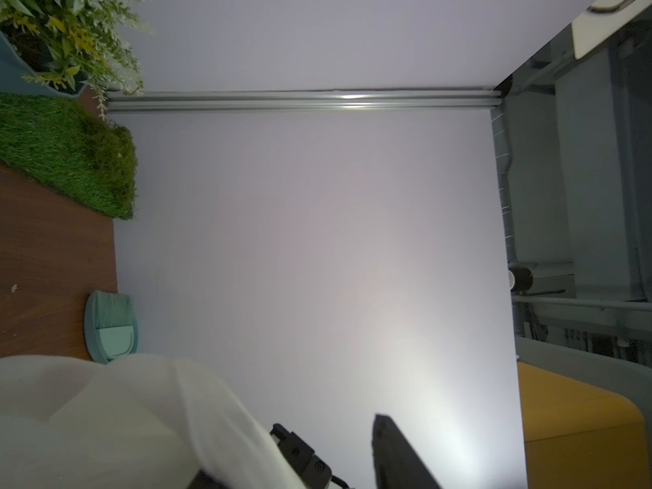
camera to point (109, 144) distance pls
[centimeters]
46.8cm, roughly.
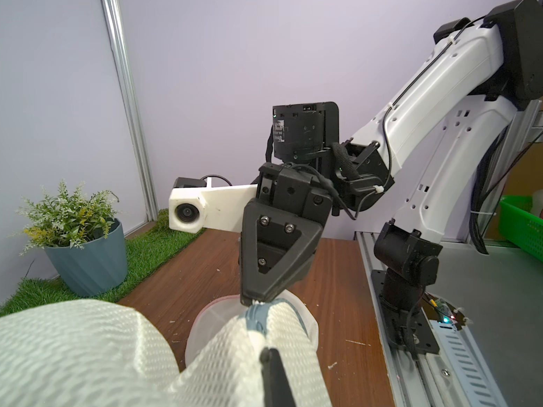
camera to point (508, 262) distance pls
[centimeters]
56.7cm, roughly.
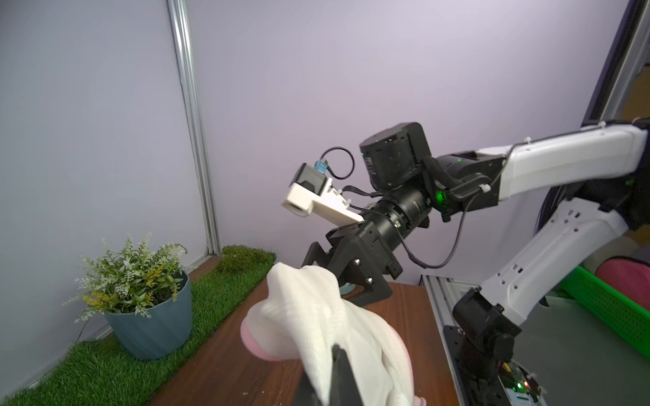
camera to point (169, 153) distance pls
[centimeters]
60.9cm, roughly.
